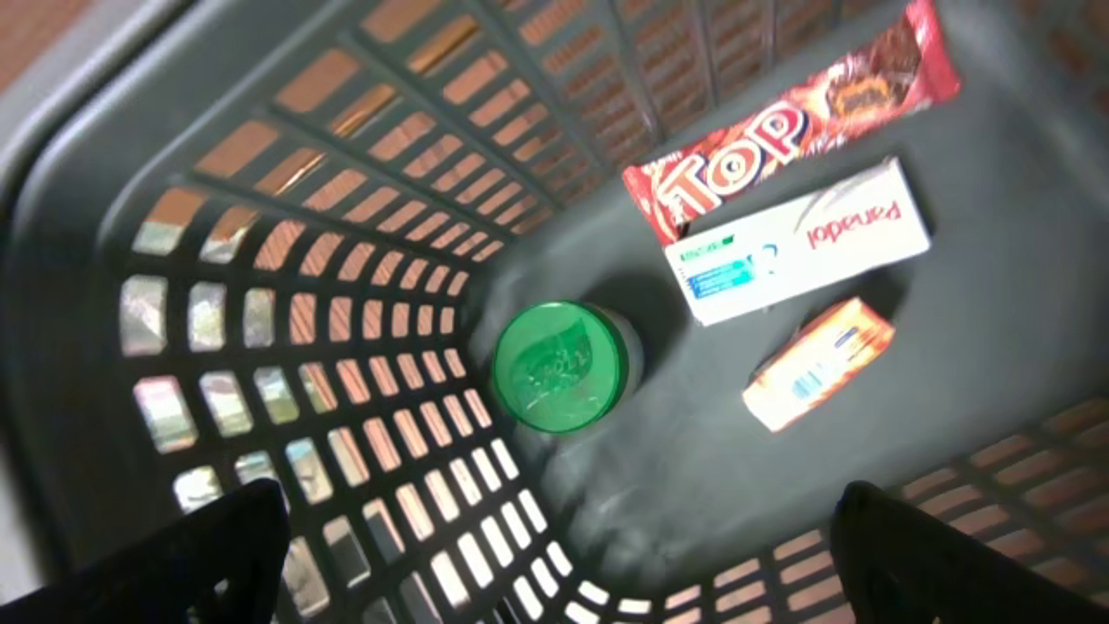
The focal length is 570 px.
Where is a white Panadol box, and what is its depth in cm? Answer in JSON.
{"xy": [844, 231], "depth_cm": 29.4}
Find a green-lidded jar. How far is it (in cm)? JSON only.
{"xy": [567, 356], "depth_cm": 27.5}
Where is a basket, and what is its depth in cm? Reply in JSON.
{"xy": [286, 191], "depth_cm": 21.0}
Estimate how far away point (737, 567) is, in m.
0.31
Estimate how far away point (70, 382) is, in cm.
16.6
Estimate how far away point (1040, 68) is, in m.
0.28
